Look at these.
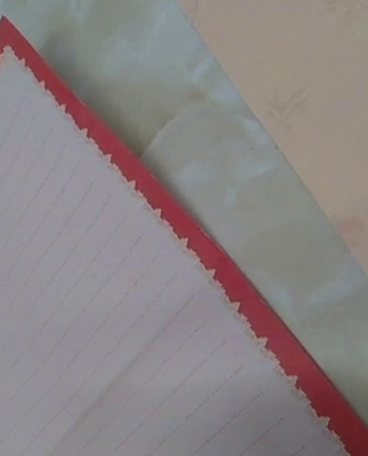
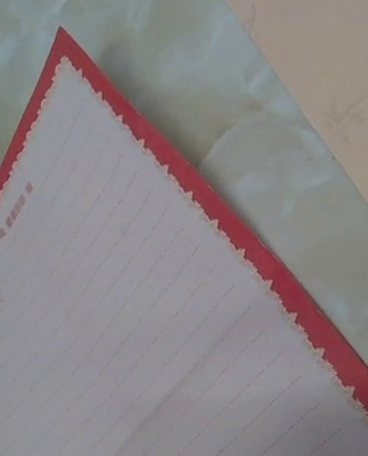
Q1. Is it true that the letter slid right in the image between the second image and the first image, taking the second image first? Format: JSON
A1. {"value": "no"}

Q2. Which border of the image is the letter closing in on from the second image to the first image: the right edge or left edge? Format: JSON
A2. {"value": "left edge"}

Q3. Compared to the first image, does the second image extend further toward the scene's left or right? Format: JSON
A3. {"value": "left"}

